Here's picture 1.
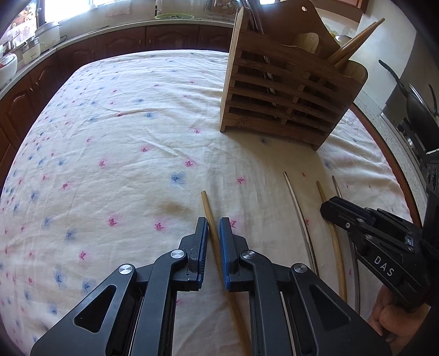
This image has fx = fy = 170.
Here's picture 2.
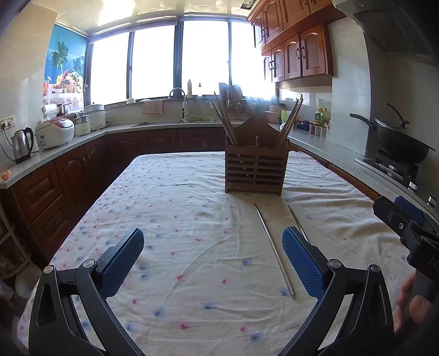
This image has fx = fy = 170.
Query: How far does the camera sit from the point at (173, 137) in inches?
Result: approximately 55.8 in
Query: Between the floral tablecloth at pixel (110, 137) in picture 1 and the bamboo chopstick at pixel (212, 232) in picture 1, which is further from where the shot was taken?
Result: the floral tablecloth
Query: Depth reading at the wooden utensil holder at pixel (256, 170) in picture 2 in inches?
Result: approximately 15.0 in
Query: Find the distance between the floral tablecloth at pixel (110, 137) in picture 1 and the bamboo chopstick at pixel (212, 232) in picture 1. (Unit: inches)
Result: approximately 5.8 in
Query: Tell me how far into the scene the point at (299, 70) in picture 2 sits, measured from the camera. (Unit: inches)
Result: approximately 39.7 in
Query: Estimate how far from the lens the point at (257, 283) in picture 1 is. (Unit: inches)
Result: approximately 2.4 in
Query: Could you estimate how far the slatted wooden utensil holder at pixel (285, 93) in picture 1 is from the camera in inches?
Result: approximately 5.5 in
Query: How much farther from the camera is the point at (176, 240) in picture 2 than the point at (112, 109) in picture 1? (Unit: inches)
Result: 2.8 in
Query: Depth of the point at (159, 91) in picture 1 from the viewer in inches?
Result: approximately 8.7 in
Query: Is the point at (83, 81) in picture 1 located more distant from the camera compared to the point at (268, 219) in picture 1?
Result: yep
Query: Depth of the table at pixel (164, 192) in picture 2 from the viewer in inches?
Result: approximately 15.9 in
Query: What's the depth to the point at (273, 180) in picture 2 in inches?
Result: approximately 15.0 in
